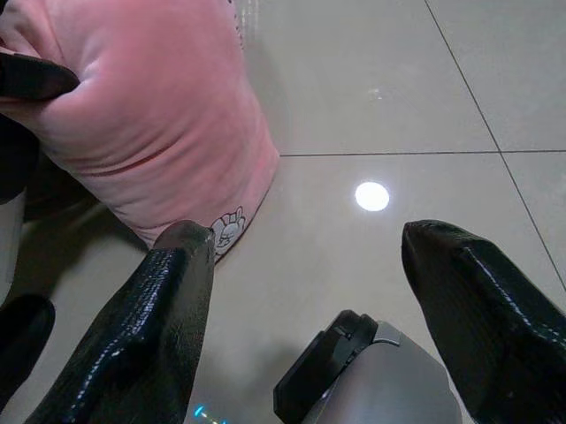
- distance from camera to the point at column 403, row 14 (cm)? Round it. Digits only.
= 80
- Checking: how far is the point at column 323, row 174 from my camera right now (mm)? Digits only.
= 583
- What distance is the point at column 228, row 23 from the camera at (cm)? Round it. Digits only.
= 34
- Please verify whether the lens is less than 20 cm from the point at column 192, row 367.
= Yes
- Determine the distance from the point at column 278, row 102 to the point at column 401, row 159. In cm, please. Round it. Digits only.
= 23
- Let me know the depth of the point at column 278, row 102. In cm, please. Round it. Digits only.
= 63
